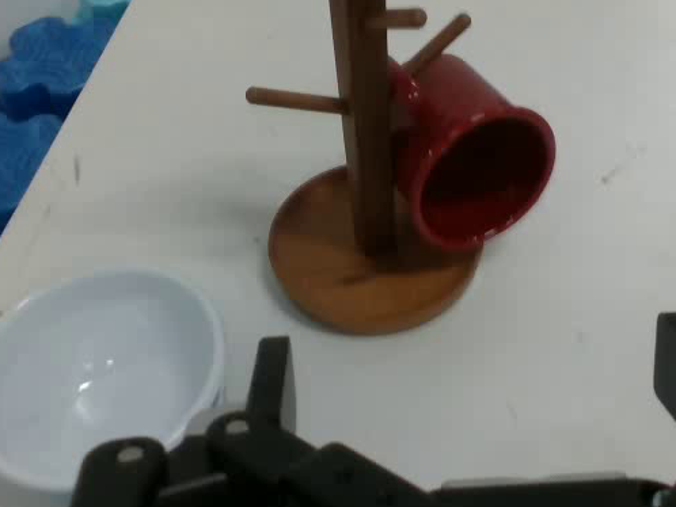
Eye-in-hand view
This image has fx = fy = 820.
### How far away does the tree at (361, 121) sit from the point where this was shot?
46.7 centimeters

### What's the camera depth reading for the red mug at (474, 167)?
55.2 centimeters

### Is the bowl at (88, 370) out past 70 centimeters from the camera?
No

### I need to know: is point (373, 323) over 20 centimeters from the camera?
Yes

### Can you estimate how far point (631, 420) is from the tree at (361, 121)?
23.4 centimeters

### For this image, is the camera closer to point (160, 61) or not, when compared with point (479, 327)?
No

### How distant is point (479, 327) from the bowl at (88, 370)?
24.5 centimeters

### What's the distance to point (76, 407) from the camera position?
48.5 centimeters

